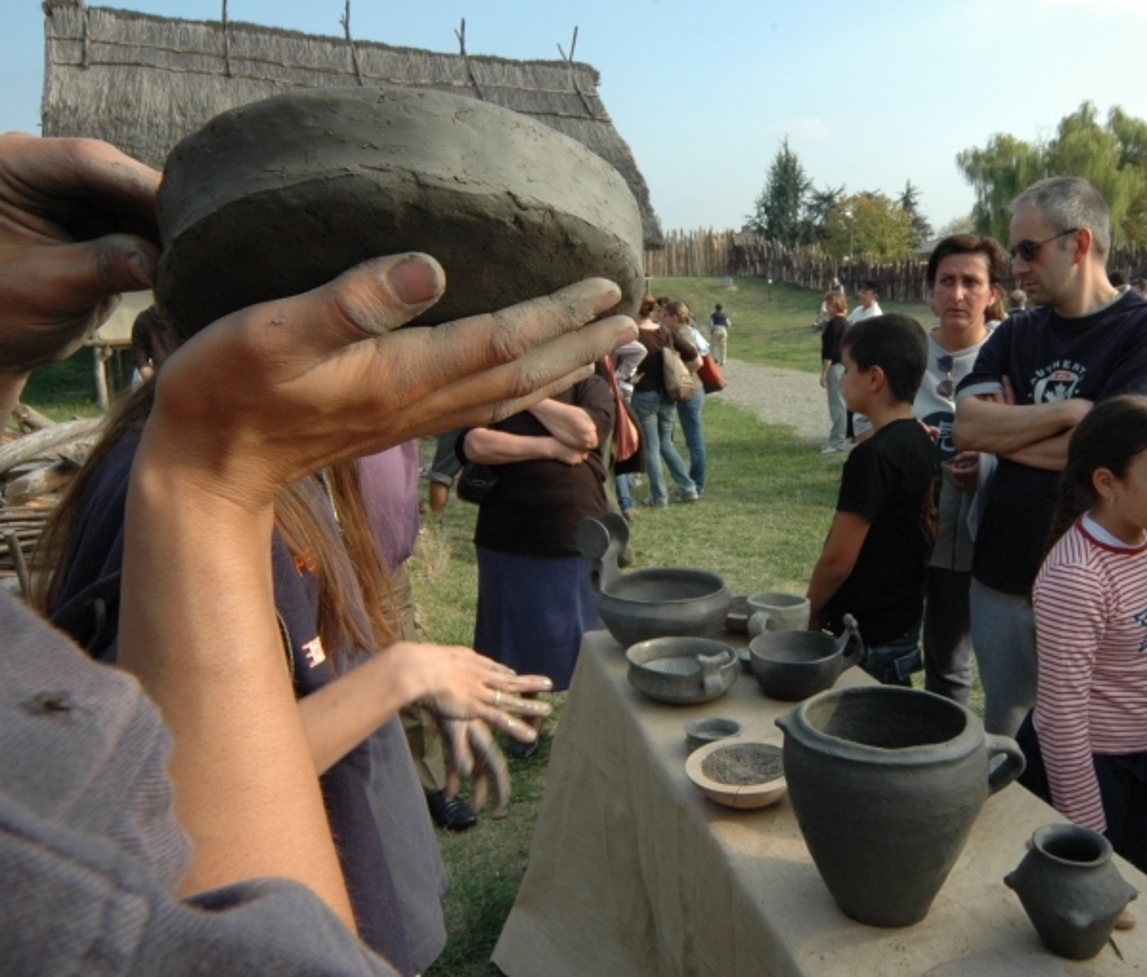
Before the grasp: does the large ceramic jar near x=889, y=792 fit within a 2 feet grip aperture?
Yep
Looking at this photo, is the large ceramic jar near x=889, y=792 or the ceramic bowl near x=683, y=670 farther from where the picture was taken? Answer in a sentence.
The ceramic bowl is the farther one.
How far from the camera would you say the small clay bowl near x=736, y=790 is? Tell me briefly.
5.8 feet or so.
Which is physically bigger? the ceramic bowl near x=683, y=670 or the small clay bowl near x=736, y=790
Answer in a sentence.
The ceramic bowl is bigger.
